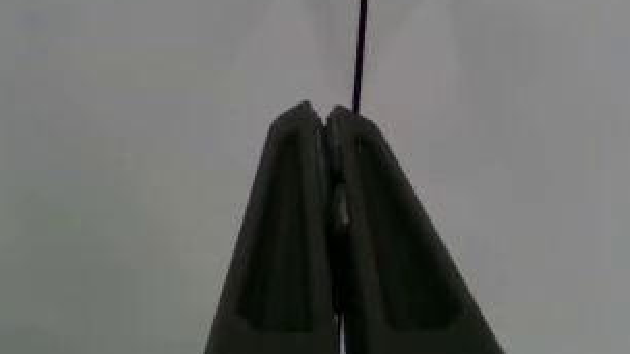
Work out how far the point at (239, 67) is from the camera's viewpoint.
40.6 centimeters

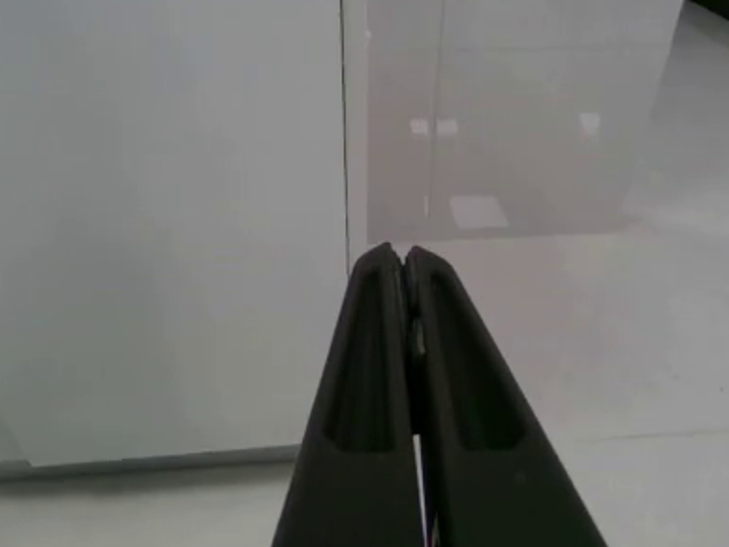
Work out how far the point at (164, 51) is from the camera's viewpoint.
43.7 centimeters

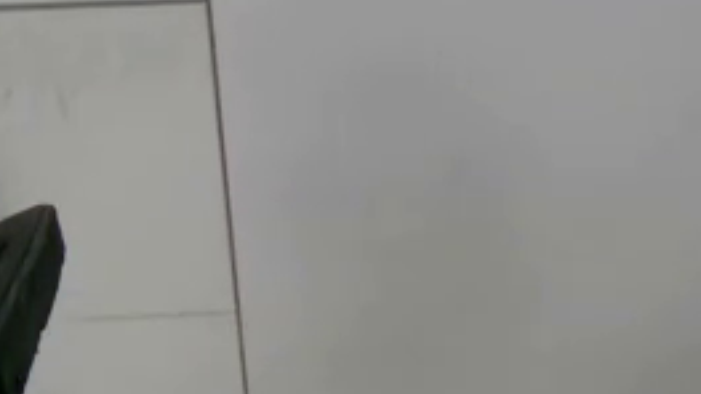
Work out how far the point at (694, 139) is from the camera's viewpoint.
51.4 centimeters

